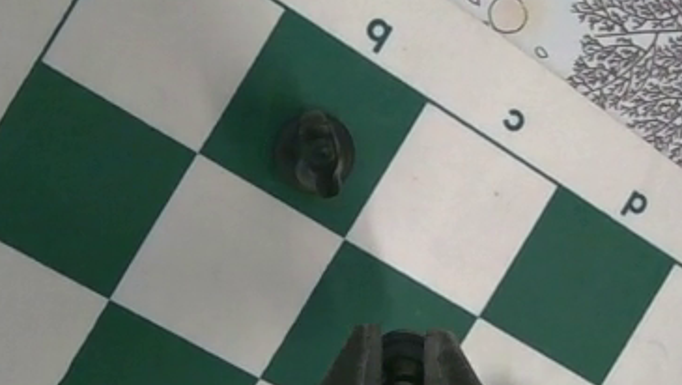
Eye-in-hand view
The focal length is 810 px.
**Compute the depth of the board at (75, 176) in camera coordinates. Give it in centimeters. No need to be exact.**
18 centimeters

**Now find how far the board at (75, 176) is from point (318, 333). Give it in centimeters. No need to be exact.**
6 centimeters

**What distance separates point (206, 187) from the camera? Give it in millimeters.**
178 millimeters

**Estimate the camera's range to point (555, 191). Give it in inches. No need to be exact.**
7 inches

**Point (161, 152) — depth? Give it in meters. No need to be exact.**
0.18 meters

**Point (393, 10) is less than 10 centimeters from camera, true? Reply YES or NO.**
NO

